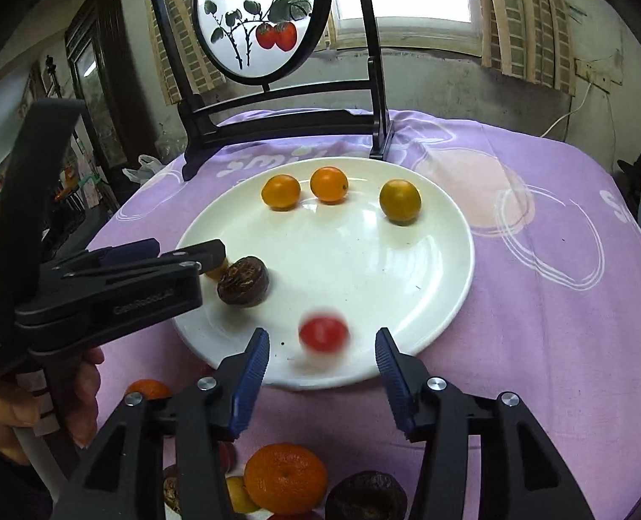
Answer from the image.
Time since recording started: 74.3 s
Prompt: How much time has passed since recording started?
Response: 74.3 seconds

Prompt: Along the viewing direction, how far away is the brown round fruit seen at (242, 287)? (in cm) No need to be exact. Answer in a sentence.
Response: Relative to the camera, the brown round fruit seen at (242, 287) sits at a depth of 19 centimetres.

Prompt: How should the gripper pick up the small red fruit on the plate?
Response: Close the jaws gently around its sides so that it isn't crushed.

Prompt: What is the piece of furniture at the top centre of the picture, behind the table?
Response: It is a black chair with a picture of red fruit on its round back panel.

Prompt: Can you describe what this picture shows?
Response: A gripper is held over a table with a purple cloth, where a white plate holds small orange and yellow fruits, a dark wrinkled fruit and a blurred red one, with more fruit in front of it.

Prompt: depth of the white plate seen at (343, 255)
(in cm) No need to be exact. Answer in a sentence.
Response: Seen from the camera, the white plate seen at (343, 255) lies at a depth of 22 centimetres.

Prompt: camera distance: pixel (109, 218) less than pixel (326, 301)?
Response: no

